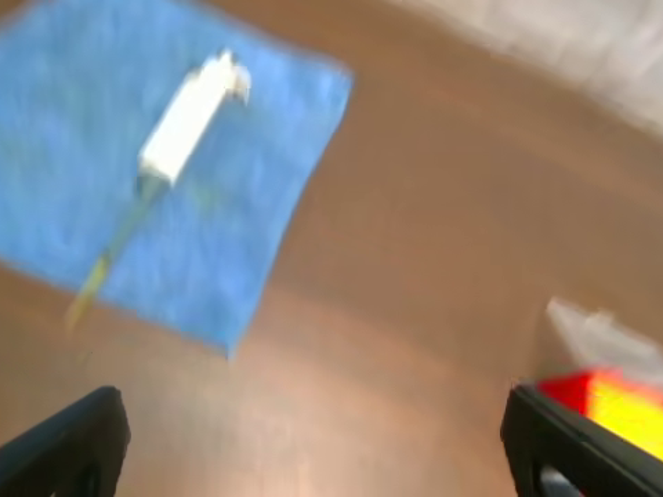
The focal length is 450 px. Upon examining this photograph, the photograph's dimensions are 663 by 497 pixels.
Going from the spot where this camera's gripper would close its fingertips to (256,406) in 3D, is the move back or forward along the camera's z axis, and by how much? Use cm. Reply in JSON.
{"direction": "forward", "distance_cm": 21.8}

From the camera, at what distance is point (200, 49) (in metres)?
0.418

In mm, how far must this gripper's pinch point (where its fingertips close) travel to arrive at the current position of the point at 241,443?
235

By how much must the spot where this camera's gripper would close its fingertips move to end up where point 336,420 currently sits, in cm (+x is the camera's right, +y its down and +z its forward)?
(0.9, 9.0, 23.3)

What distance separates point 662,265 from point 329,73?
41.7 centimetres

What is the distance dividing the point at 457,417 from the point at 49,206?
1.163ft

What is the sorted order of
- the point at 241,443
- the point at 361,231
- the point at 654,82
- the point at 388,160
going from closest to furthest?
the point at 241,443 → the point at 361,231 → the point at 388,160 → the point at 654,82

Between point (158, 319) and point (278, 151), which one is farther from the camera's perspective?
point (278, 151)

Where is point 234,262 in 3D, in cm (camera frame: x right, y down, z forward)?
(-7.7, 1.1, 34.9)

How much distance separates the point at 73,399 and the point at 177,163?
185 mm

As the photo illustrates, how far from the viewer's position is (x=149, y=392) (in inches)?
11.62

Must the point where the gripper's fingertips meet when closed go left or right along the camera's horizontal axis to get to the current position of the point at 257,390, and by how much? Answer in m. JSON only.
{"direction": "left", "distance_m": 0.048}

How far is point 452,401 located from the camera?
0.366 meters

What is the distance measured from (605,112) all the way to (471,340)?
390mm

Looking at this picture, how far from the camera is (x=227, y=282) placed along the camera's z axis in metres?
0.341

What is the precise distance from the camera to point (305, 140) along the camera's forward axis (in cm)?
41.6

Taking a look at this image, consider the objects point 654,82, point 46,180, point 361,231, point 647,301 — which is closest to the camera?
point 46,180

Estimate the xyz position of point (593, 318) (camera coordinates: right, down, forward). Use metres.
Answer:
(0.253, 0.068, 0.447)

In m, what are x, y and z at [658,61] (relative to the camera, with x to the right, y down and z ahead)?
(0.380, -0.218, 0.543)

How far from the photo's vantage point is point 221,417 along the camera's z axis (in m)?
0.304

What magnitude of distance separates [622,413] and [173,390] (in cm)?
33.1

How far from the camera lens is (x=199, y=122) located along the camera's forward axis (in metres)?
0.366

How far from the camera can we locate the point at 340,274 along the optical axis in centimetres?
37.7

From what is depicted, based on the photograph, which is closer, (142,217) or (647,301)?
(142,217)

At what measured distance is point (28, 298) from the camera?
292mm

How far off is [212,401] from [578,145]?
0.498 m

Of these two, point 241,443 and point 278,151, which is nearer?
point 241,443
